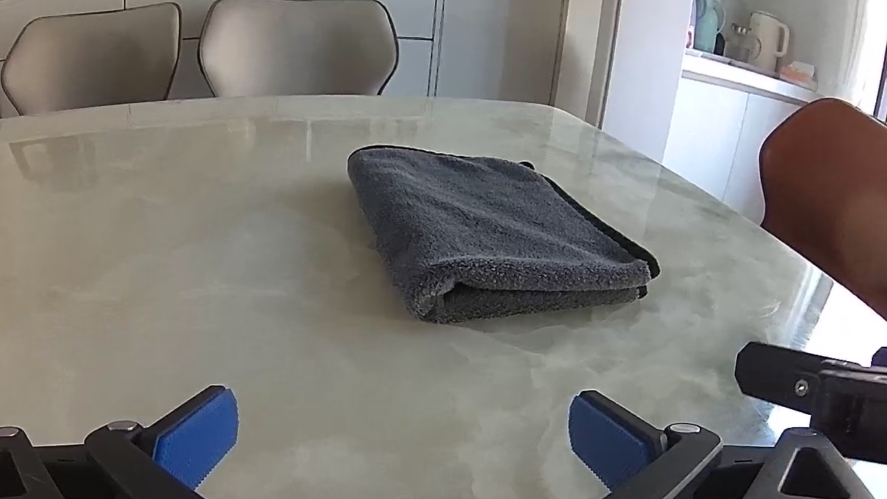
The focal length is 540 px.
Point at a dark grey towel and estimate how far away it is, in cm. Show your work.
Location: (474, 238)
Edge pixels: (372, 230), (656, 261)
Size in pixels = sqrt((656 - 372)^2 + (261 - 230)^2) = 286 px
Real size: about 16.2 cm
Depth = focal length * real size / size in pixels = 540 * 16.2 / 286 = 30.6 cm
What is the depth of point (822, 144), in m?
0.661
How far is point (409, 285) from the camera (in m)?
0.251
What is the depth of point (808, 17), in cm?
160.9
